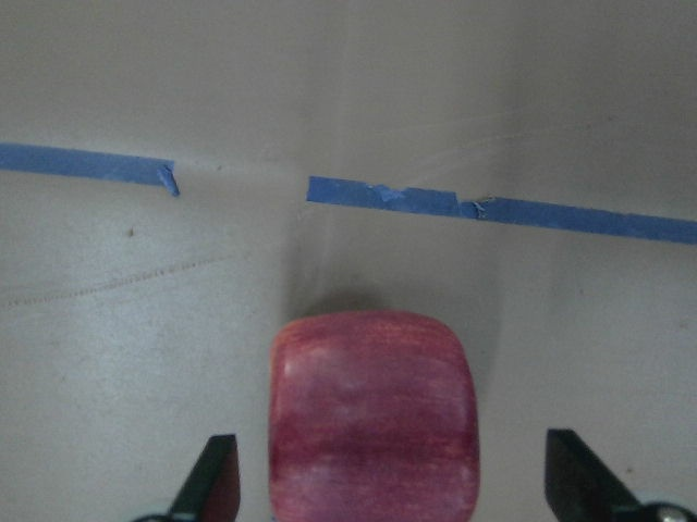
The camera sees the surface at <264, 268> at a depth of 20.0 cm.
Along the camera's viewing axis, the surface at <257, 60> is 19.0 cm out.
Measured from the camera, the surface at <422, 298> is 20.7 cm away.
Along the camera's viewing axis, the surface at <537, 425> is 22.0 cm out.
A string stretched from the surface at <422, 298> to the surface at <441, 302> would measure 0.8 cm.
